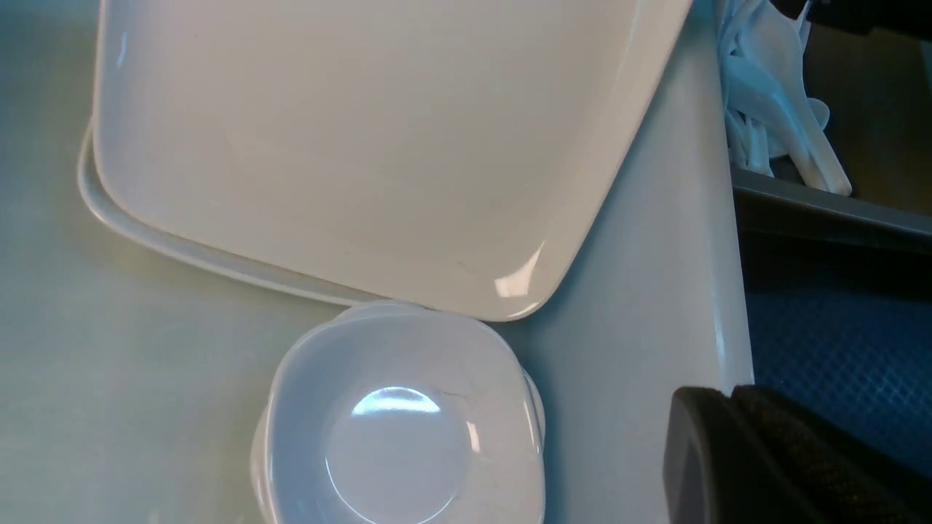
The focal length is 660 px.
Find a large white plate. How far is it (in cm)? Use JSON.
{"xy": [365, 145], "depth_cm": 38.5}
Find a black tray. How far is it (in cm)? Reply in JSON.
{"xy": [822, 348], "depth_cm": 45.9}
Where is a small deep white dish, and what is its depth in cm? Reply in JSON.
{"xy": [401, 429], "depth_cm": 33.6}
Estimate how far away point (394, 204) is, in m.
0.384
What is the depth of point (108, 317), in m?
0.329
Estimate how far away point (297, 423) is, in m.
0.305
